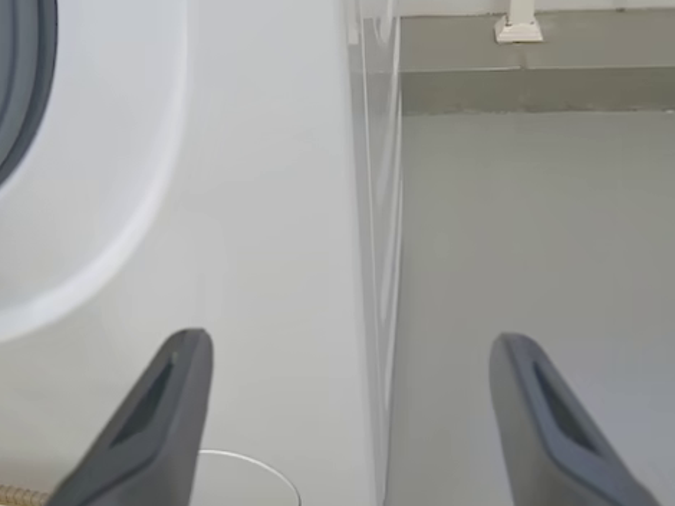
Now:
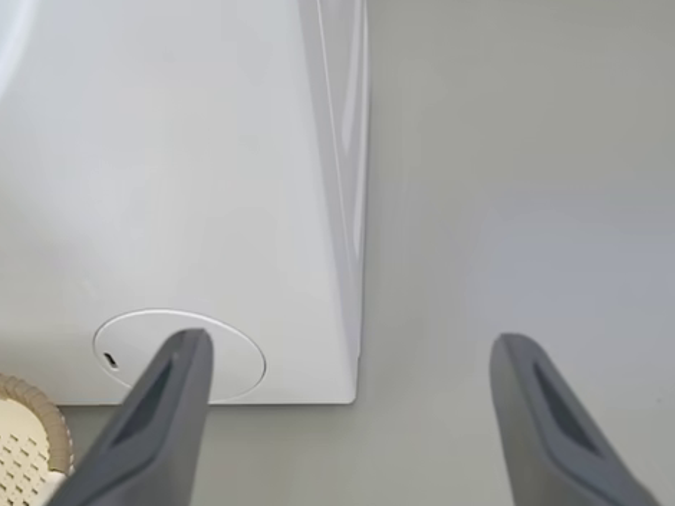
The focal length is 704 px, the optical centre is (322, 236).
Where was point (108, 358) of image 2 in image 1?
hidden
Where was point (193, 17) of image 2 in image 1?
[272, 225]
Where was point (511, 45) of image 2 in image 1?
[532, 214]
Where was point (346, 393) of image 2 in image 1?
out of view
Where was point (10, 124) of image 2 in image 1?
[113, 291]
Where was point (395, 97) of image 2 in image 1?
[424, 256]
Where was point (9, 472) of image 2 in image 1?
out of view
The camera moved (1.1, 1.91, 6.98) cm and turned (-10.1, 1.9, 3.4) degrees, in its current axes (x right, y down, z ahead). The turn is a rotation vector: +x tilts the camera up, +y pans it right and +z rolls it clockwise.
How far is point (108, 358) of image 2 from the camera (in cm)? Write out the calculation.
Match in image 1: hidden, so can't triangulate
Depth: about 45.5 cm
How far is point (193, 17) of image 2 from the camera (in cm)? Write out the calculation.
Match in image 1: (272, 225)
Lens distortion: small
Without the rotation = (272, 225) rotated by (10.1, -1.9, -3.4) degrees = (243, 103)
Parallax in y = 103 - 17 = 86 px
Pixels from centre = 103 - 236 = -133 px
Depth = (focal length * move down - pixels from centre * move ahead) / parallax = (704 * 1.91 - (-133) * 6.98) / 86 = (1344.64 - (-928.34)) / 86 = 2272.98 / 86 = 26.4 cm
